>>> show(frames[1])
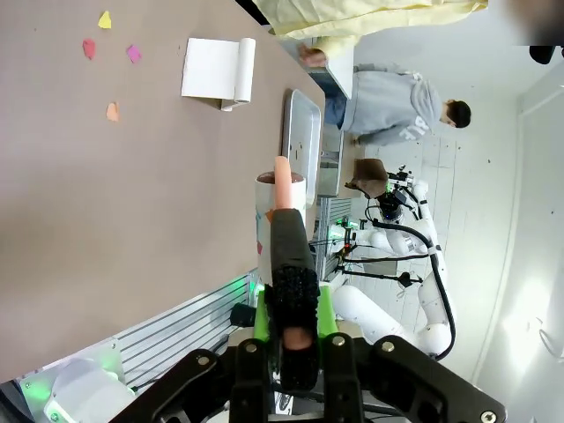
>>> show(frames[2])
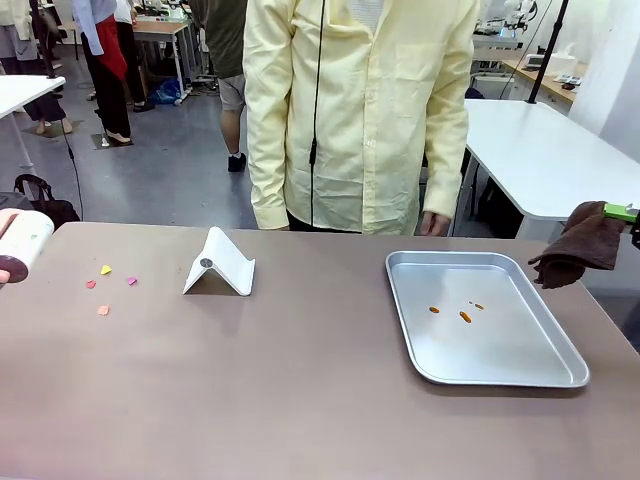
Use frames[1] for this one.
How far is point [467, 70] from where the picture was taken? 2.72 m.
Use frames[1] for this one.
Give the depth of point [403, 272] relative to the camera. 2.64 m.
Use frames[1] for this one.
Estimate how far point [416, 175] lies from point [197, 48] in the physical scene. 3.67 m.
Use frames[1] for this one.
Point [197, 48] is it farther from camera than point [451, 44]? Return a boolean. False
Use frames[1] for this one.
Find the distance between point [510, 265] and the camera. 3.14 m.
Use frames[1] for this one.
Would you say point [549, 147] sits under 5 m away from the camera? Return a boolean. True
